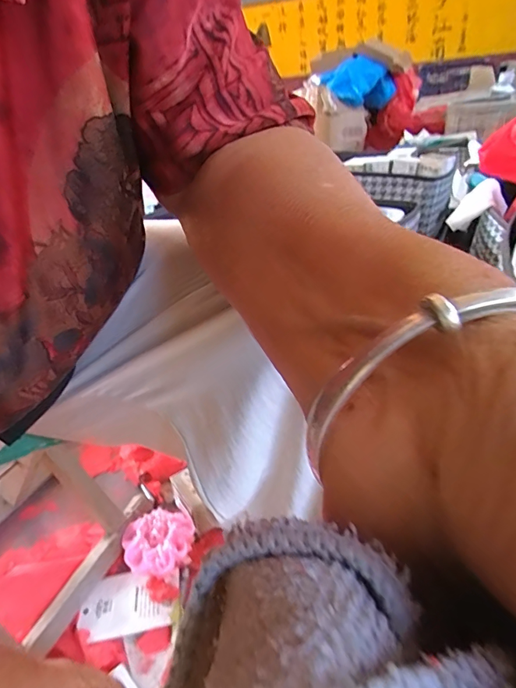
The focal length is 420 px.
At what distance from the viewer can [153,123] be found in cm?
20.2

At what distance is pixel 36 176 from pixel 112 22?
6.7 cm

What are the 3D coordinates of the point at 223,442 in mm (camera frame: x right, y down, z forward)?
(-21, 60, 257)

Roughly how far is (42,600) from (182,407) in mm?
433

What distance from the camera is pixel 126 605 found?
51.5 cm

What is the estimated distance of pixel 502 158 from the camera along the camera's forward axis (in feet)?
1.74

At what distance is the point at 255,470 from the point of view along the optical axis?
257 mm

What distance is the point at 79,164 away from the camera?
0.544 ft

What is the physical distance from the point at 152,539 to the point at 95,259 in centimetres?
47.6

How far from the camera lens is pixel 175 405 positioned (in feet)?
0.93

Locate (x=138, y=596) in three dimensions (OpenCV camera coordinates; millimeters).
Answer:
(-148, 312, 521)

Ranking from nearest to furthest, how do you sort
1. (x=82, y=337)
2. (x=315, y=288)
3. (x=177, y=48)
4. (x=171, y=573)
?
(x=315, y=288)
(x=177, y=48)
(x=82, y=337)
(x=171, y=573)

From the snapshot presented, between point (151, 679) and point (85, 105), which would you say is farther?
point (151, 679)

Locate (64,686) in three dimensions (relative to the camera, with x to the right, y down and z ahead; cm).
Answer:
(-16.3, 28.9, 35.6)

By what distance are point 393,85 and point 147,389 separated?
9.030 ft

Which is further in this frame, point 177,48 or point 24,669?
point 24,669

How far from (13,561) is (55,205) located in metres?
0.60

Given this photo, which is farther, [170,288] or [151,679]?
[151,679]

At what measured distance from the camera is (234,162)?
7.46 inches

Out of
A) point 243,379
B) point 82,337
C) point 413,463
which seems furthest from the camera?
point 243,379

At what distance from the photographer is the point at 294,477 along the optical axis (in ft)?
0.86

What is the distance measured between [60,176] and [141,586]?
0.52m

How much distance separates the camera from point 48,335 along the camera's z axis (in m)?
0.20
